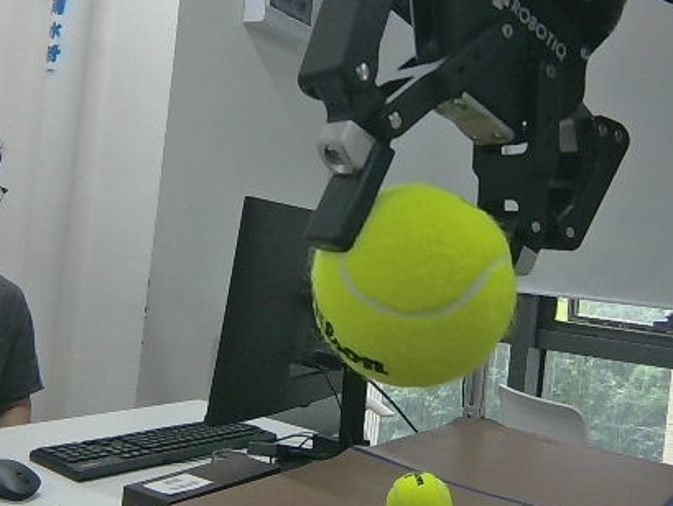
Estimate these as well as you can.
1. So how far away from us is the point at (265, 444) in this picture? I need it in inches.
52 in
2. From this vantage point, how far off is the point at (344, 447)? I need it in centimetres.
121 cm
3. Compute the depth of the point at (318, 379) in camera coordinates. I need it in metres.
1.28 m
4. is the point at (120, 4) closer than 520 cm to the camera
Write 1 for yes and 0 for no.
1
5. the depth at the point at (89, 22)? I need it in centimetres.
248 cm
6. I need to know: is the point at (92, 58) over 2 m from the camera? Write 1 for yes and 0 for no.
1
